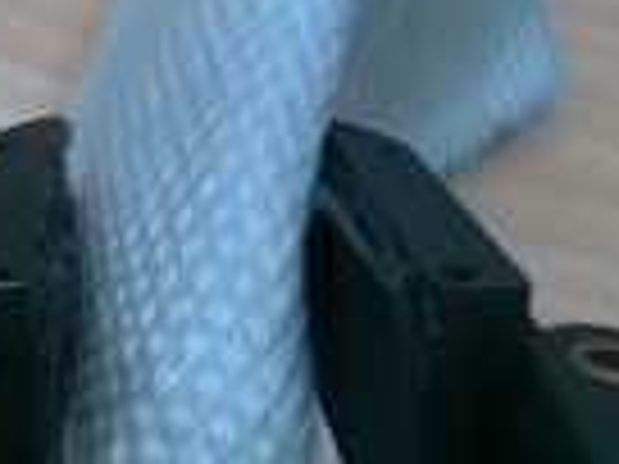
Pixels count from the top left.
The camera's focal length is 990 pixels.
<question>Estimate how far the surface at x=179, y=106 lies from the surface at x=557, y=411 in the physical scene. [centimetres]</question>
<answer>Roughly 4.1 cm</answer>
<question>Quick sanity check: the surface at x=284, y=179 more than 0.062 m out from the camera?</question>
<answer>Yes</answer>
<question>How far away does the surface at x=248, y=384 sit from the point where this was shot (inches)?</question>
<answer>Roughly 3.2 in</answer>
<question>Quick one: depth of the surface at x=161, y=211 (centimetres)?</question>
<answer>Roughly 8.7 cm</answer>
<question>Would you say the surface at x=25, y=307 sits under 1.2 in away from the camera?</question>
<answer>No</answer>
